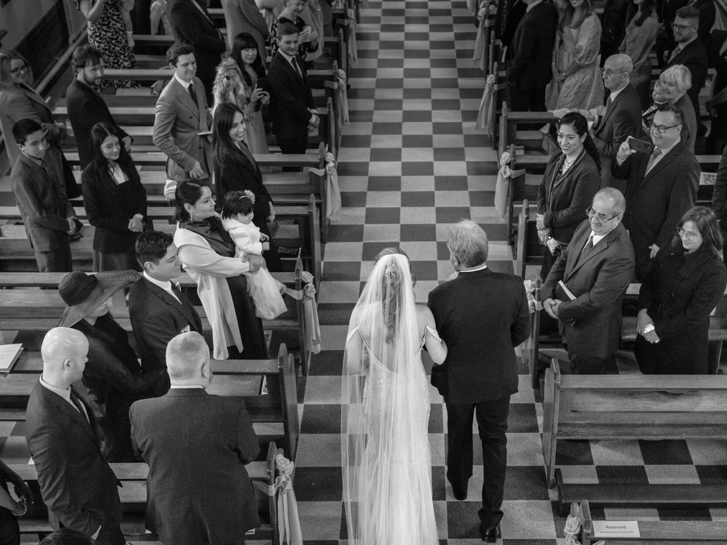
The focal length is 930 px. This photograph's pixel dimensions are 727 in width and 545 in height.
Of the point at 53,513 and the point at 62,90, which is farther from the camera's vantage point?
the point at 62,90

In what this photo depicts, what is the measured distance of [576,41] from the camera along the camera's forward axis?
27.7 ft

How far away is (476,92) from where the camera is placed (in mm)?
10889

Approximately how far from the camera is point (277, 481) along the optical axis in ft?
15.2

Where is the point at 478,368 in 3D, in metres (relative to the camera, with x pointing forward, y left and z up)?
(4.61, -0.58, -0.48)

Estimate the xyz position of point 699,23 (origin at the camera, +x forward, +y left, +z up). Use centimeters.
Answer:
(843, -308, 229)

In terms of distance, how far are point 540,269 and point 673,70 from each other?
1869 mm

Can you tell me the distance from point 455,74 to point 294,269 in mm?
5848

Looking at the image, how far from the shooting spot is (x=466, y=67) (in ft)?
38.2

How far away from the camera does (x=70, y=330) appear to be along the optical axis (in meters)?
3.96

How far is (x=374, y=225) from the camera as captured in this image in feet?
26.9

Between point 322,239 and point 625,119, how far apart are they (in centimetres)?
271

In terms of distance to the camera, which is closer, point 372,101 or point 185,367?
point 185,367

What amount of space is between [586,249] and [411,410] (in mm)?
1531

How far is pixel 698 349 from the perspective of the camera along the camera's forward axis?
5.32 metres

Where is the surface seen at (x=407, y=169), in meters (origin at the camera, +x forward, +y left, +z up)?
(9.22, -0.44, 1.02)

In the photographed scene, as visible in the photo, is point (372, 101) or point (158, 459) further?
point (372, 101)

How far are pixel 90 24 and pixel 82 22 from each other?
3530 mm

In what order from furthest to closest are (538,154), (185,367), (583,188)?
(538,154)
(583,188)
(185,367)

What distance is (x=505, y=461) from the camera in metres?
5.12

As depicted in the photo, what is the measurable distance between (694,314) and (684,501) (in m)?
1.06

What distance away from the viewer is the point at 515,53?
8756 mm

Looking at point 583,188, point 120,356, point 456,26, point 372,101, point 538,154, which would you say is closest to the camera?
point 120,356
